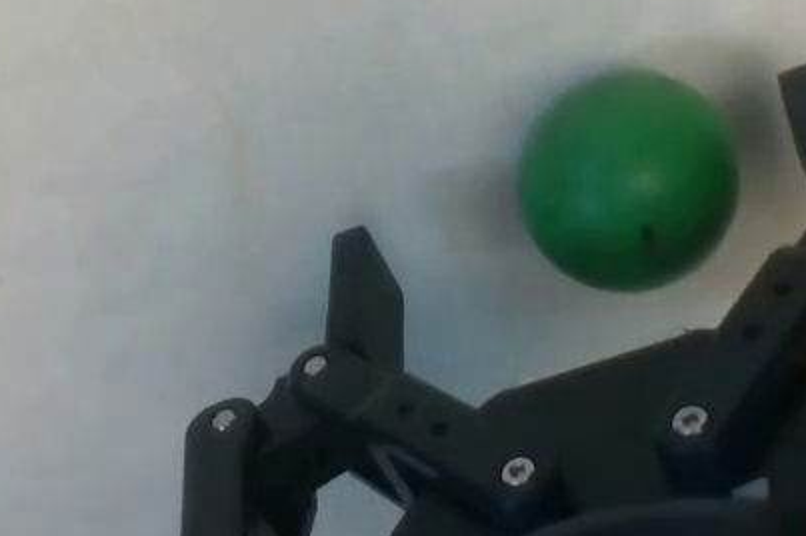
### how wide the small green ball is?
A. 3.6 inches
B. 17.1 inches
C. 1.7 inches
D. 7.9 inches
C

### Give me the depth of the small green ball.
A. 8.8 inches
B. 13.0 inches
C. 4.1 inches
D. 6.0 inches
A

